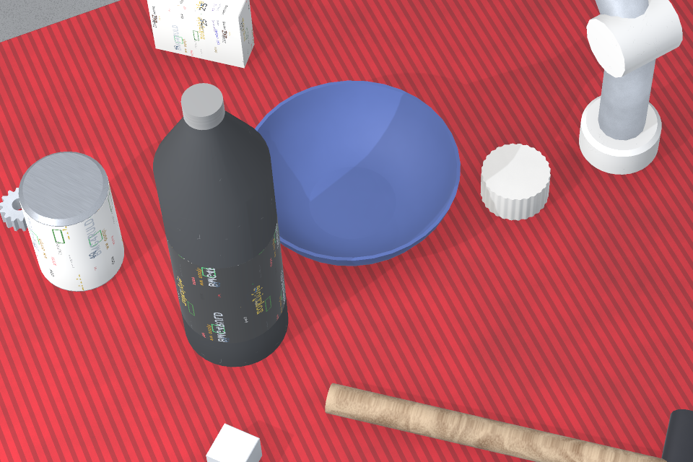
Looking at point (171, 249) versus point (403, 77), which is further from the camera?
point (403, 77)

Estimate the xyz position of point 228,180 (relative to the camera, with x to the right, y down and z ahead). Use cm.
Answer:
(-8.6, -3.7, 143.2)

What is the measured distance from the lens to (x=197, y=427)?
1606mm

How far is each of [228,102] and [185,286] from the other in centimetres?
28.3

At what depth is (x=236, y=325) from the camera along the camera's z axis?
158.0 cm

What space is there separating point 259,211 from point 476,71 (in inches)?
15.61

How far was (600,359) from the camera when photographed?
162.9 cm

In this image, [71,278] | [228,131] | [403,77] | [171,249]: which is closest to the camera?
[228,131]

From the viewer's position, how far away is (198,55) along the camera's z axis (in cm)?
181.2

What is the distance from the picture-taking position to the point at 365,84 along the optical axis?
1722mm

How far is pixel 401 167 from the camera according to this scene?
173.1cm

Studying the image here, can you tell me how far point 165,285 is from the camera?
168.2 cm

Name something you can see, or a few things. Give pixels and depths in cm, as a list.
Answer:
- cap (515, 181): 169.0 cm
- can (72, 221): 159.1 cm

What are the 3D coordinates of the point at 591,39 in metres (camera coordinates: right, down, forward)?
(0.202, -0.158, 1.623)

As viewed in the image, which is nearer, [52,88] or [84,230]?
[84,230]

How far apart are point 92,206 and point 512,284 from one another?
361 mm

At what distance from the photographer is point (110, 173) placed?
174.7 centimetres

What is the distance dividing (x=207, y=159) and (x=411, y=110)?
13.48 inches
